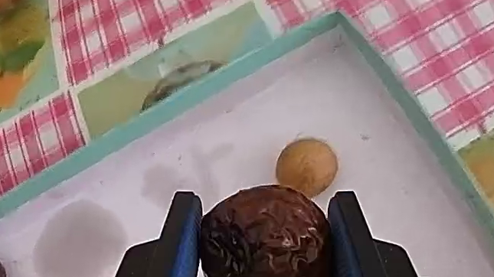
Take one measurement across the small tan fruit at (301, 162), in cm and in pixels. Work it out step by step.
True size ≈ 2.5 cm
Edge pixels: (280, 153), (335, 177)
Apparent size = √((335 - 280)² + (177 - 153)²) = 60 px
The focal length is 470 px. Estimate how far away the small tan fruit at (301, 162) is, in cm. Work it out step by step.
Distance = focal length · true size / apparent size = 470 · 2.5 / 60 = 19.6 cm
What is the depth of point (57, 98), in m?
0.254
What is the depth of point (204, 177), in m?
0.219
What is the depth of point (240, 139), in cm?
22.3
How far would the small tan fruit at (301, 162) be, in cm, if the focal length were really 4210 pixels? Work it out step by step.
Distance = focal length · true size / apparent size = 4210 · 2.5 / 60 = 175.4 cm
